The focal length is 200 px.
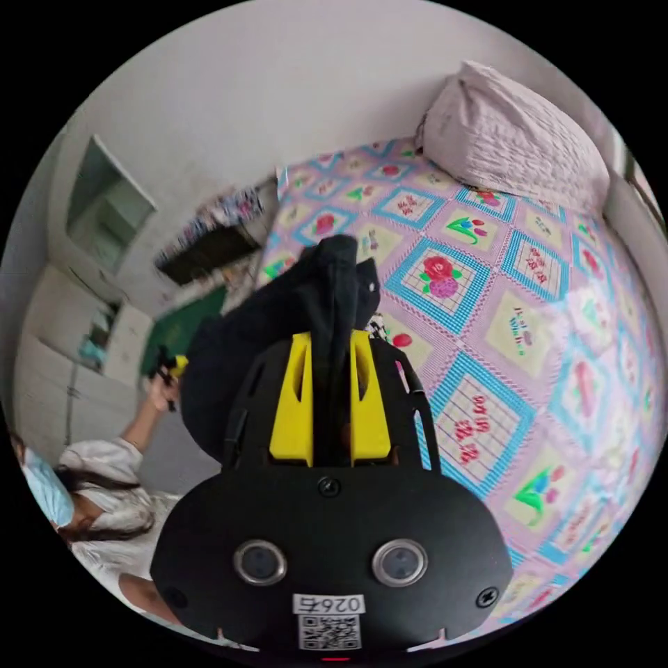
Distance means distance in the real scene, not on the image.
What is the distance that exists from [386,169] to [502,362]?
1119 millimetres

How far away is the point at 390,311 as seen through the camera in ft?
1.660

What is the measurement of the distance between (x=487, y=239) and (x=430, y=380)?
53.2 cm

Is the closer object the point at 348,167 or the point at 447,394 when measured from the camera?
the point at 447,394

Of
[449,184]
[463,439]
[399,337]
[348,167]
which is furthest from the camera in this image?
[348,167]

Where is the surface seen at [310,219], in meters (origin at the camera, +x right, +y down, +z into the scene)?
(-0.105, -0.558, 0.823)

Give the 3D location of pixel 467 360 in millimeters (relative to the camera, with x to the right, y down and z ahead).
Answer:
(311, 49, 391)

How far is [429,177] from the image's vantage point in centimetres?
71.4

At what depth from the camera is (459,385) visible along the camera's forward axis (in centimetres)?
37.7

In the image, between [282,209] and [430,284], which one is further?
[282,209]

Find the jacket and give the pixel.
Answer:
(327, 292)

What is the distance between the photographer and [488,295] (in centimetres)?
42.7

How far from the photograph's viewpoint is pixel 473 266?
18.63 inches

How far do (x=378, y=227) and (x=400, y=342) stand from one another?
0.461 m

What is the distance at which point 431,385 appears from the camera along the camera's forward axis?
0.398 meters

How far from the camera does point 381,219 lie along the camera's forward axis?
66.6 centimetres

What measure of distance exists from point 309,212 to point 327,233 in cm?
25.3

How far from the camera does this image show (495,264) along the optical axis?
45.0cm
